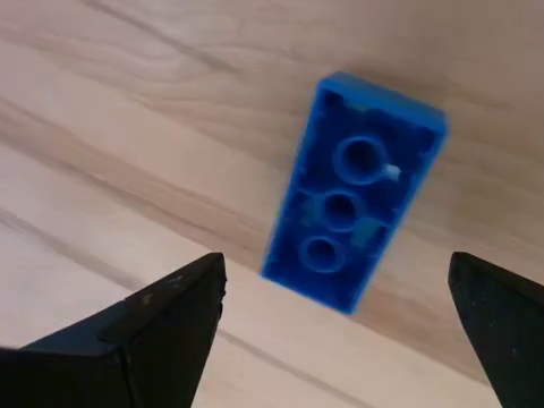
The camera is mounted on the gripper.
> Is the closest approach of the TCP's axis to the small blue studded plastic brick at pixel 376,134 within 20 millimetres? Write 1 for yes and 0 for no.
0
